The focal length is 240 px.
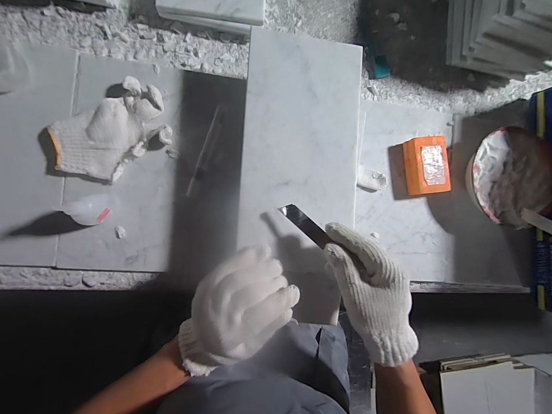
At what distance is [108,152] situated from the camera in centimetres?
33.3

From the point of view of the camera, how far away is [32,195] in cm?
32.8

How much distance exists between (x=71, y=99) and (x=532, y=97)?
0.80m

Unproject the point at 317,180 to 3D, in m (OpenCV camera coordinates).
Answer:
(0.053, -0.033, 0.302)

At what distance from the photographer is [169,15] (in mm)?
345

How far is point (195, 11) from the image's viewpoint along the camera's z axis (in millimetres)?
344

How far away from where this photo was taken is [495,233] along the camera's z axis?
437mm

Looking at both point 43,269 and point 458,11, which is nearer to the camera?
point 43,269

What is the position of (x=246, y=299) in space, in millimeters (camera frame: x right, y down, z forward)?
(-30, 95, 248)

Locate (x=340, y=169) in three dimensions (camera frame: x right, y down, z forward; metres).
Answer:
(0.083, -0.049, 0.309)

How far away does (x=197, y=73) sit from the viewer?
36.9cm

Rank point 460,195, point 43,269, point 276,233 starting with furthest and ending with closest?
point 460,195, point 43,269, point 276,233

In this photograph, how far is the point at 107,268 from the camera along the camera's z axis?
34.0 centimetres

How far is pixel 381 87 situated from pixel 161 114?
14.64 inches

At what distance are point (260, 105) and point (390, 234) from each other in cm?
29.6

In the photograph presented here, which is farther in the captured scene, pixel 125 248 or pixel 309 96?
pixel 125 248

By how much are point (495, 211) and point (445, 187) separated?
0.09 meters

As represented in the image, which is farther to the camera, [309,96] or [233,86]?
[233,86]

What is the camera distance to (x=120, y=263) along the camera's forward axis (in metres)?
0.34

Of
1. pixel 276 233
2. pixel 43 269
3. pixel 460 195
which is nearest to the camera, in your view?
pixel 276 233

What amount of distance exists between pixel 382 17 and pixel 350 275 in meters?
0.47

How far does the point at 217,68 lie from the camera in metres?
0.38

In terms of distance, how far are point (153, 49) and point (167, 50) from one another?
0.068 feet
